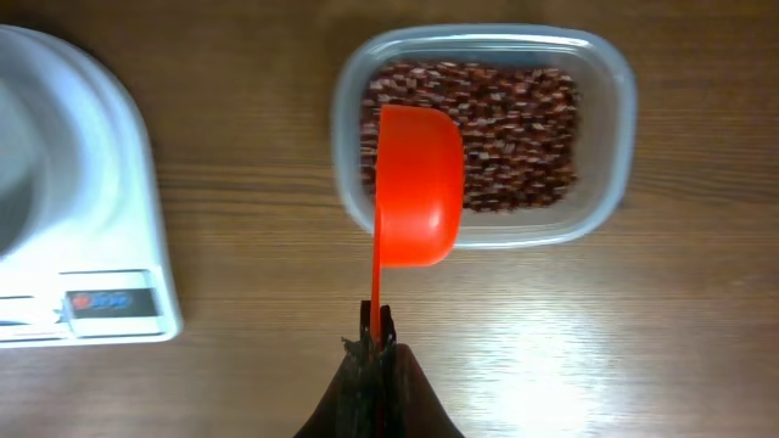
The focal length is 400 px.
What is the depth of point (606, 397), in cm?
33.4
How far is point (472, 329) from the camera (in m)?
0.318
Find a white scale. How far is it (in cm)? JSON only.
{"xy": [88, 292], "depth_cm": 28.5}
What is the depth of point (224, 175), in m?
0.289
